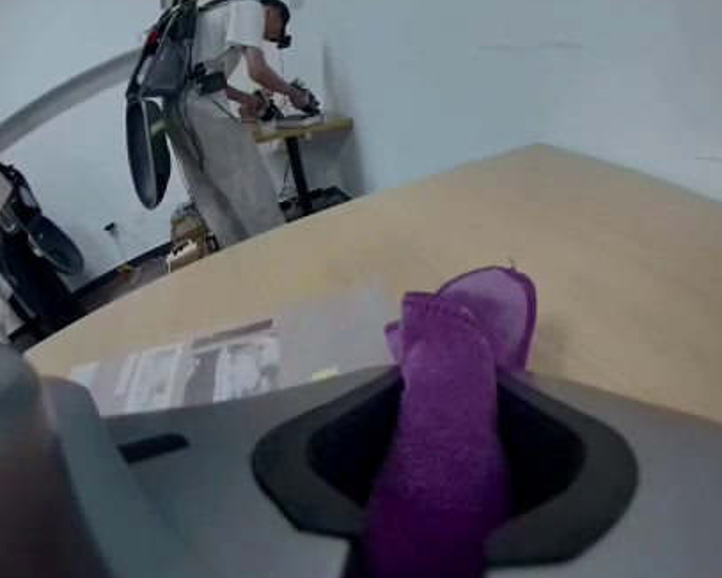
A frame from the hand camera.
### In terms of distance to the camera, which is greater: the cloth near (449, 413) or the surface at (667, 346)?
surface at (667, 346)

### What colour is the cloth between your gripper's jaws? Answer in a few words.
Purple

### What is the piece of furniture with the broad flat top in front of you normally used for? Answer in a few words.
Working at or putting things on

### depth of the surface at (671, 211)
Give it in cm.
19.4

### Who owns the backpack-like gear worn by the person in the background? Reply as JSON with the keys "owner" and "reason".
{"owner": null, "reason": "The photo doesn't show who owns the gear."}

### Figure out whether the surface at (302, 142) or the surface at (373, 254) is nearer the camera.
surface at (373, 254)

